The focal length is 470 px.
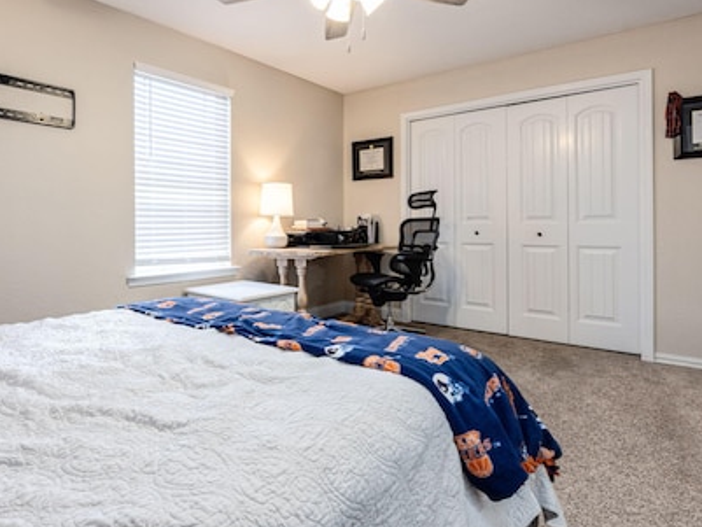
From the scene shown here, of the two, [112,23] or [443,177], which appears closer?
[112,23]

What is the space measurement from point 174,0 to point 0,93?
3.91ft

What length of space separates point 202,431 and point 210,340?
67 centimetres

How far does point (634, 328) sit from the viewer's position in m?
3.97

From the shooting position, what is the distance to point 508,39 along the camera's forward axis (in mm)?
3746

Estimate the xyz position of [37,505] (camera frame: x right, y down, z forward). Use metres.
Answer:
(-0.45, 0.35, 0.65)

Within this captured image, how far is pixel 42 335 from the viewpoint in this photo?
5.08 ft

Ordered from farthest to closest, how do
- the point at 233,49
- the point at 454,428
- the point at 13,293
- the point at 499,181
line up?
1. the point at 499,181
2. the point at 233,49
3. the point at 13,293
4. the point at 454,428

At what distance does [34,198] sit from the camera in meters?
2.45

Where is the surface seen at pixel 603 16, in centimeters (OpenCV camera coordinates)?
(170, -172, 345)

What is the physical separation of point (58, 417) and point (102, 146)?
2.36 m

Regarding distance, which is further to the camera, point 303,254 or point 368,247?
point 368,247

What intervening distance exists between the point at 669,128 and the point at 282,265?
294cm

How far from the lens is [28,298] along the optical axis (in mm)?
2475

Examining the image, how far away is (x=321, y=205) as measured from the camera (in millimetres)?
4808

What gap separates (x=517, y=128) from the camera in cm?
425

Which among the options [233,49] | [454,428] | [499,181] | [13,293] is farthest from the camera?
[499,181]

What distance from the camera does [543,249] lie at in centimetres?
425

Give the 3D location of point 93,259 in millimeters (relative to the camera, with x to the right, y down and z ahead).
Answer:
(-1648, -21, 2792)

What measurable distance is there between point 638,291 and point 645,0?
200cm

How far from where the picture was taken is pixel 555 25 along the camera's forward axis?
11.6 feet

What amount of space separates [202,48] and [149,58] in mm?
513

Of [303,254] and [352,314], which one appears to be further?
[352,314]
